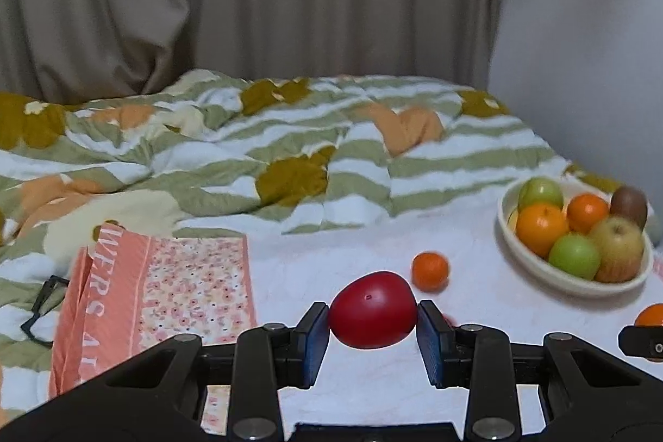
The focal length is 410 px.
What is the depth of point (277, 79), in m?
1.324
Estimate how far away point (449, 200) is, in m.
0.817
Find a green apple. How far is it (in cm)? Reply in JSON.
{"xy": [574, 254], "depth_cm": 36.0}
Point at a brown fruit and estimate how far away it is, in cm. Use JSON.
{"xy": [629, 202], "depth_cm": 41.0}
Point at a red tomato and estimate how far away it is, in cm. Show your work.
Location: (372, 312)
Opposite edges: (359, 278), (385, 346)
Apparent span = sqrt((385 - 359)^2 + (346 - 278)^2) = 73 px
Actual span: about 2.8 cm
Distance = focal length * actual span / apparent span = 410 * 2.8 / 73 = 15.7 cm
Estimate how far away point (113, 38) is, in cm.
101.4
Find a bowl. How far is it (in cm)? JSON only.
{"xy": [562, 281], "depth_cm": 35.7}
